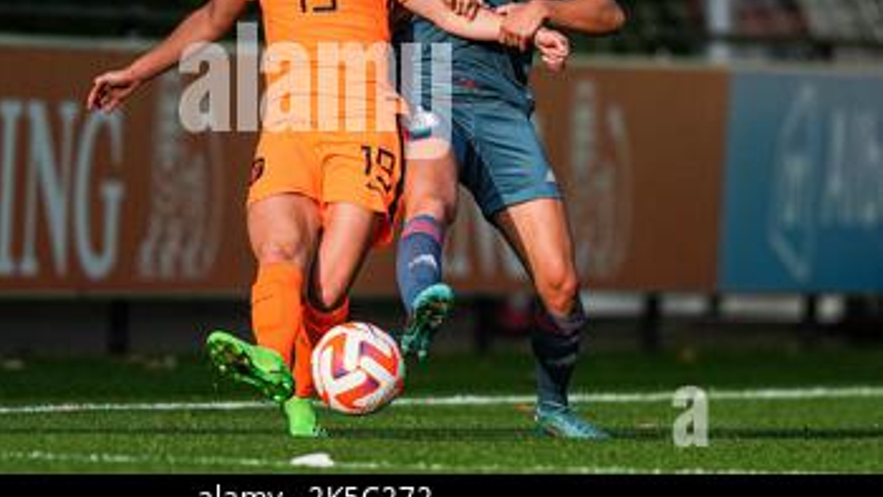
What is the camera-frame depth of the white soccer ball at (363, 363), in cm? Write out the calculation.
Edge pixels: (312, 368), (405, 368)
True size across the view ~ 29.0 cm
Size in pixels = 405 - 312 = 93 px
Focal length ~ 3210 px
Distance = focal length * true size / size in pixels = 3210 * 29.0 / 93 = 1001.0 cm
